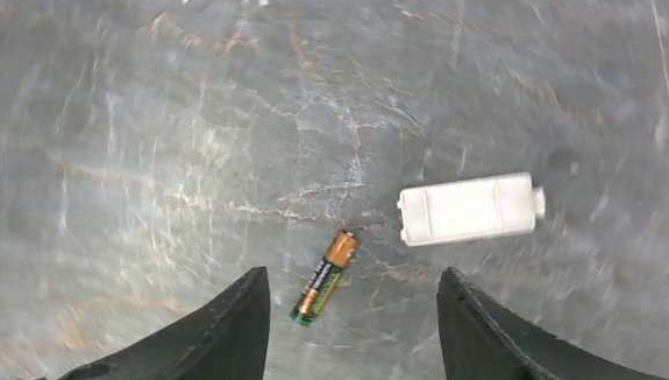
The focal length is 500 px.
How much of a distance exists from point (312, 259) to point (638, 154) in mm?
146

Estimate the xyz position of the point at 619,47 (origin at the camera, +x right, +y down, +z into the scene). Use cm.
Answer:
(12.0, -6.0, 20.7)

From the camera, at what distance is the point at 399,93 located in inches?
8.30

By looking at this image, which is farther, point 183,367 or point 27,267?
point 27,267

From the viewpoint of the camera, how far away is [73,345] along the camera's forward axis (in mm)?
217

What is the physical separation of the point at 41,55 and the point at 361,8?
0.437ft

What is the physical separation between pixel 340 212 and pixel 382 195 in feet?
0.063

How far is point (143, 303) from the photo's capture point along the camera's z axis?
216mm

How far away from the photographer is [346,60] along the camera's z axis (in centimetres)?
21.1

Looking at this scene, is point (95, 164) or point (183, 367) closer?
point (183, 367)

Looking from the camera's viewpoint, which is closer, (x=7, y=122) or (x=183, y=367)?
(x=183, y=367)

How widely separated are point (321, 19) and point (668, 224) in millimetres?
171

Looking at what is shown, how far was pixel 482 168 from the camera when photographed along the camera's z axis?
0.210 m

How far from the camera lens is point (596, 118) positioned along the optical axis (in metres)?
0.208

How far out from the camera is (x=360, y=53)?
0.211 m

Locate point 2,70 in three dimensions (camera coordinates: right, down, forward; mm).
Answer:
(-136, -49, 216)

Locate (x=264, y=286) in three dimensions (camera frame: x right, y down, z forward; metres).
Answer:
(-0.019, 0.026, 0.136)

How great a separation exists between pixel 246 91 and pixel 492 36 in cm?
10.5

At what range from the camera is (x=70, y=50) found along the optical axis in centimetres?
21.5

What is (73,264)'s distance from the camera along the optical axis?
21.7cm

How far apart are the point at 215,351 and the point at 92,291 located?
151mm
